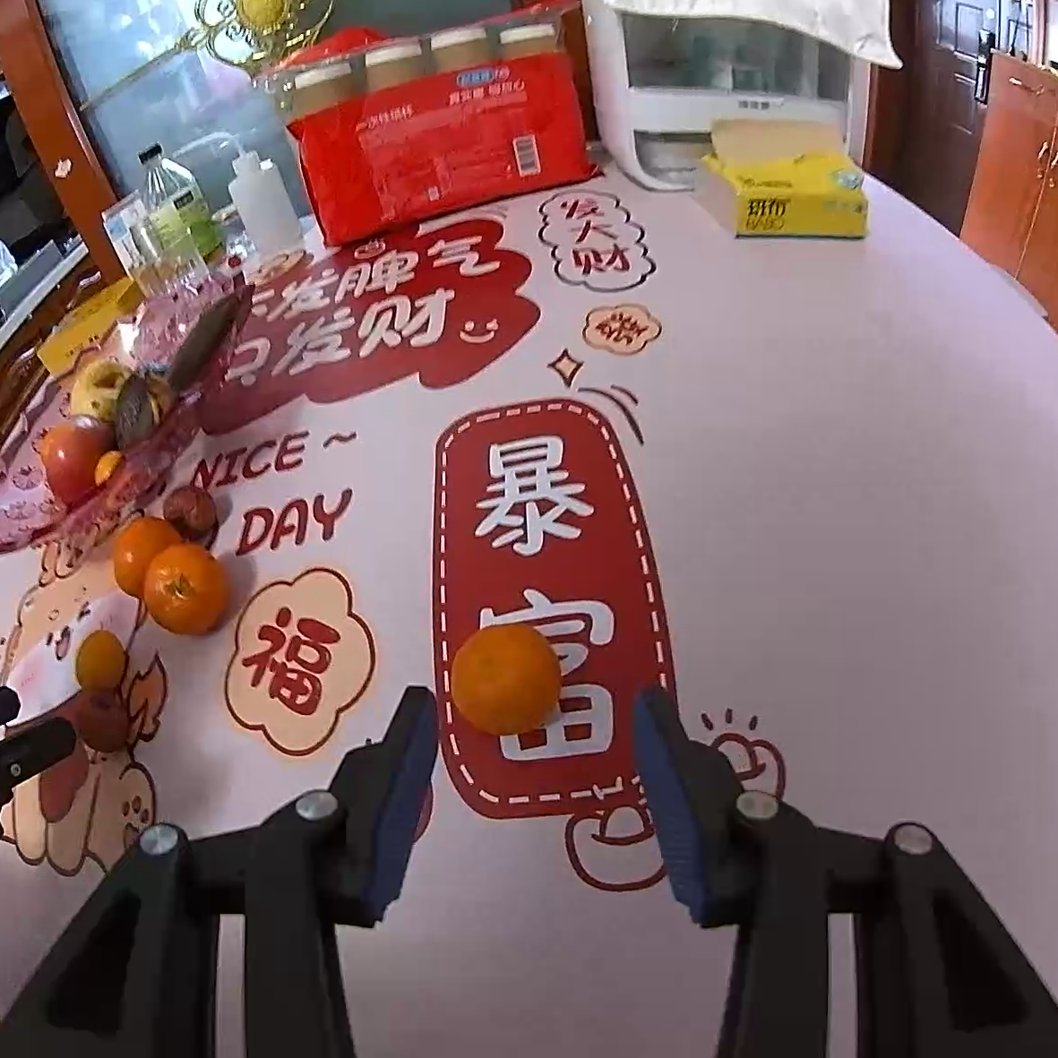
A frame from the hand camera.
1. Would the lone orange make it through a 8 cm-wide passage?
yes
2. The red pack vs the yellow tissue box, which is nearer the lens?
yellow tissue box
